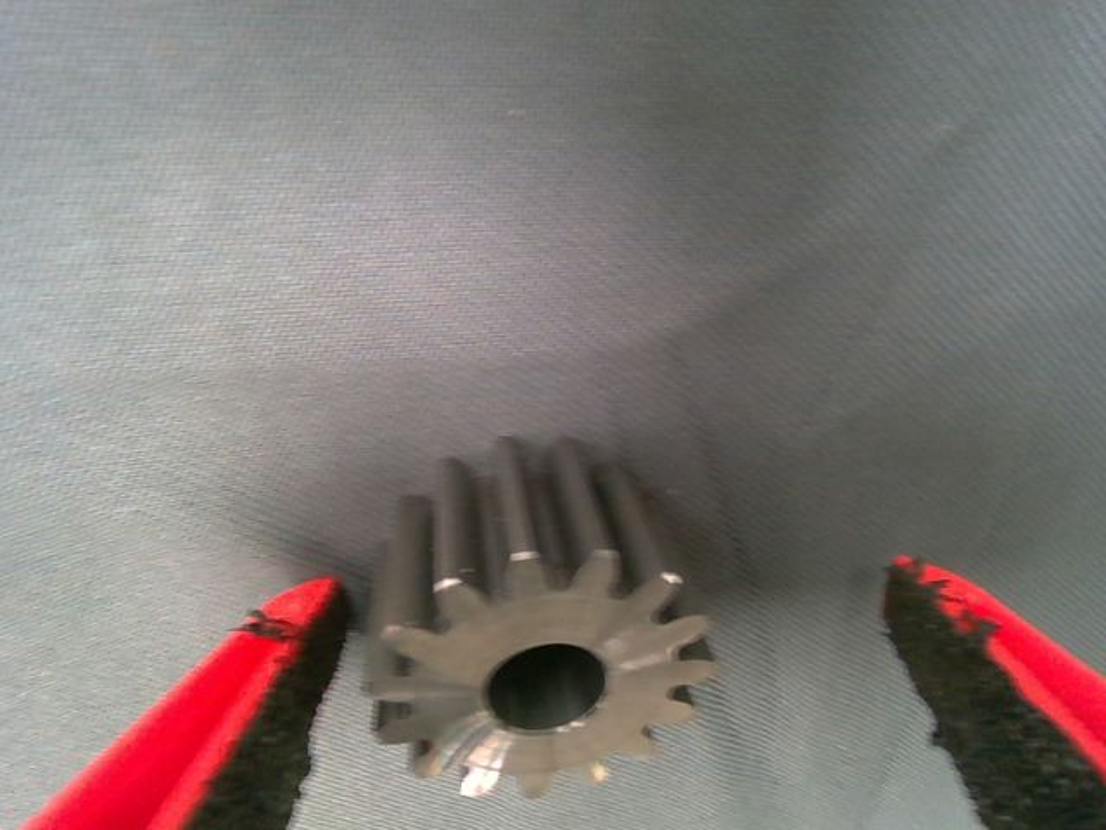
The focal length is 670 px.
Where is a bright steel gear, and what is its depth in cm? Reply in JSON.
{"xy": [524, 670], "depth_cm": 8.9}
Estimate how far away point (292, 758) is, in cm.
7.7
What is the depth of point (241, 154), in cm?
7.3
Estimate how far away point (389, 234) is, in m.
0.08
